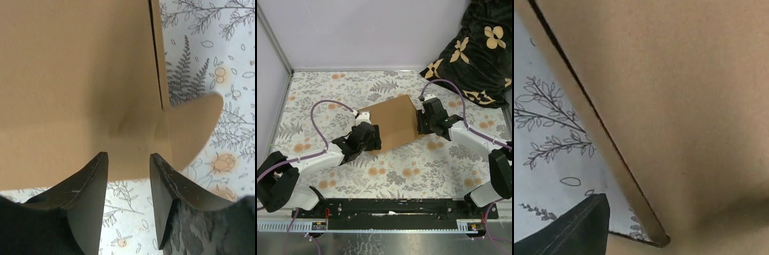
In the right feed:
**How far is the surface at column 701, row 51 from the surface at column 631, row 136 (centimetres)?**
approximately 3.3 centimetres

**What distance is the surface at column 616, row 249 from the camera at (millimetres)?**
approximately 171 millimetres

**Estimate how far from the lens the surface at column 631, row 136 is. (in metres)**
approximately 0.132 metres

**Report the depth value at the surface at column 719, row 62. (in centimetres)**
approximately 13.2 centimetres

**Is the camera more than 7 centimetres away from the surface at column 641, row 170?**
yes

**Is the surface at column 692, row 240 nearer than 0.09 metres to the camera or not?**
no

